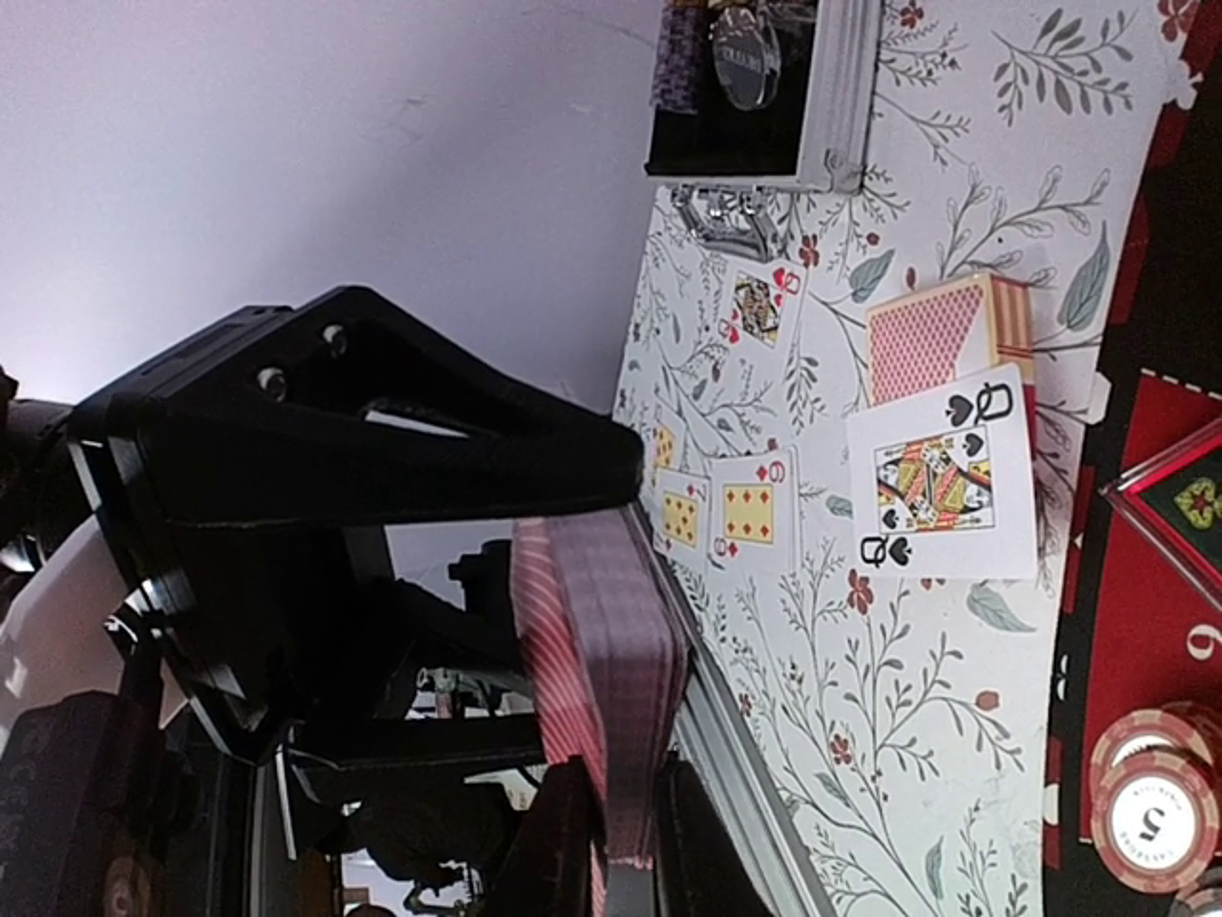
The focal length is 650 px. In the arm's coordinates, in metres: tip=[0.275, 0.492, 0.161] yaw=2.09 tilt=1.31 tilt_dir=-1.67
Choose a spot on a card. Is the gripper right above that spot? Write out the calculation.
Card: pixel (940, 457)
Spot straight below the gripper: (623, 788)
Error right in the image ~ -0.056 m, after correcting for the viewing angle (in raw pixels, the point is right of the landing spot)
Error up in the image ~ 0.065 m
Image right, in the arm's axes = (cos(yaw), sin(yaw)) = (cos(2.09), sin(2.09)) = (-0.496, 0.868)
Image up, in the arm's axes = (-sin(yaw), cos(yaw)) = (-0.868, -0.496)
Move = error right * image right + error up * image up = -0.056 * (-0.496, 0.868) + 0.065 * (-0.868, -0.496) = (-0.029, -0.081) m
New position = tip + move = (0.275, 0.492) + (-0.029, -0.081) = (0.246, 0.411) m
Distance to move = sqrt((-0.029)**2 + (-0.081)**2) = 0.086 m
Lined up (within 0.02 m)? 0.086 >= 0.02, so no
